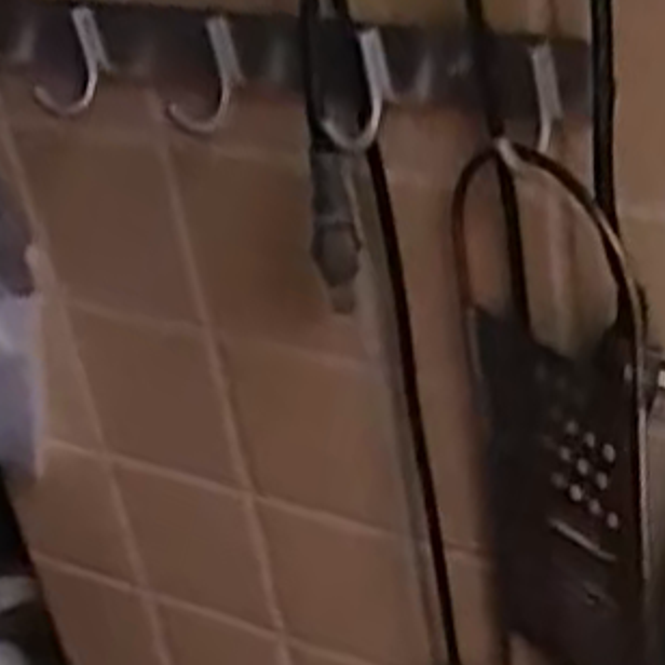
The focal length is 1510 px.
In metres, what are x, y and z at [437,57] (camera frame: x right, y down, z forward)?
(0.040, -0.104, 0.576)

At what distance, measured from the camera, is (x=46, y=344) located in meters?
0.82

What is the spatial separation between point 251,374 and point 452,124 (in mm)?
203

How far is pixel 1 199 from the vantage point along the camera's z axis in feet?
2.55

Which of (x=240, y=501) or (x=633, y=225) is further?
(x=240, y=501)

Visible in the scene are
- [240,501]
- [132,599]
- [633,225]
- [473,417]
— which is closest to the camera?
[633,225]

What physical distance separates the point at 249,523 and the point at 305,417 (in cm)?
9.9

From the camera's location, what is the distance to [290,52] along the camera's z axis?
0.61 m

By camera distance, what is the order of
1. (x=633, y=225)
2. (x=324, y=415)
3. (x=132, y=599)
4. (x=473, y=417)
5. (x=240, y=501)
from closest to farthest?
(x=633, y=225) < (x=473, y=417) < (x=324, y=415) < (x=240, y=501) < (x=132, y=599)

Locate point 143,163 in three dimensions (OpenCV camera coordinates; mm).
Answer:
(-86, -78, 713)

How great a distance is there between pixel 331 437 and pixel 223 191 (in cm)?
13.2

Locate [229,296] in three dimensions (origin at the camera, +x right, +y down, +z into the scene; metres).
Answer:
(-0.048, -0.017, 0.728)

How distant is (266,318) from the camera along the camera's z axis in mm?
719

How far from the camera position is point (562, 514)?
24.87 inches

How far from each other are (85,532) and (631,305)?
18.29 inches

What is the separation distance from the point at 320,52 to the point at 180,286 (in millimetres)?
188

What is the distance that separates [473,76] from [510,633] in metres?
0.29

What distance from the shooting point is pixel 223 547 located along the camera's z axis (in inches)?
32.99

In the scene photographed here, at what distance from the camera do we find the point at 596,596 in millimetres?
634

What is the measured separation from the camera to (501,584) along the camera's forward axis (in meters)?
0.71

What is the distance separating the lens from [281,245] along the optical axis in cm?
68.5

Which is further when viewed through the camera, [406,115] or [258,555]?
[258,555]

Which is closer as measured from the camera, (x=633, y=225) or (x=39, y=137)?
(x=633, y=225)
